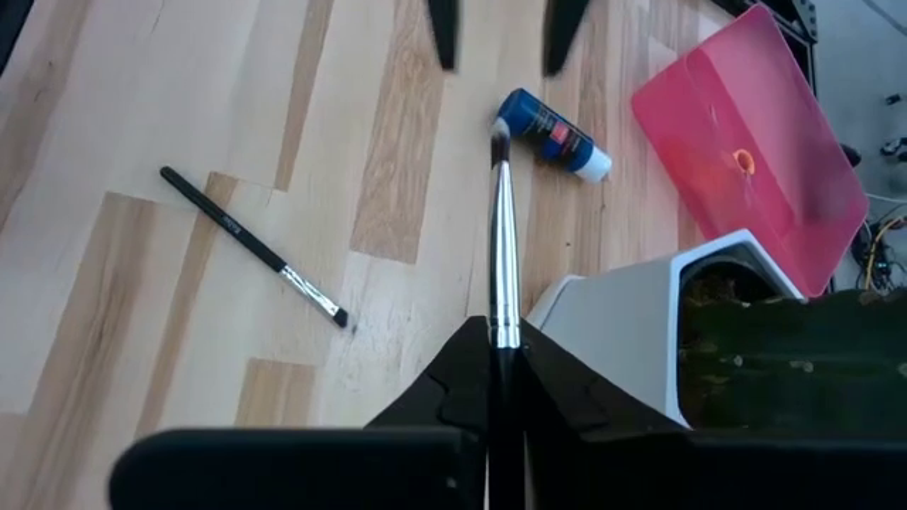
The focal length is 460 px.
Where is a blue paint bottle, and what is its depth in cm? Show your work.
Pixel: (551, 135)
Endpoints: (542, 156), (567, 120)
Span in the image = √((567 − 542)² + (156 − 120)²) = 44 px
True span ≈ 3.3 cm
Depth = focal length × true span ÷ span in the image = 460 × 3.3 ÷ 44 = 34.5 cm
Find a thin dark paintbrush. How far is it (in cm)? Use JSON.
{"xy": [499, 225], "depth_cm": 10.6}
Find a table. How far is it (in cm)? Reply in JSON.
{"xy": [305, 376], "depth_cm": 26.9}
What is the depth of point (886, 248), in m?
2.52
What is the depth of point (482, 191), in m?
0.35
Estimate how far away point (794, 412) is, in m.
0.21
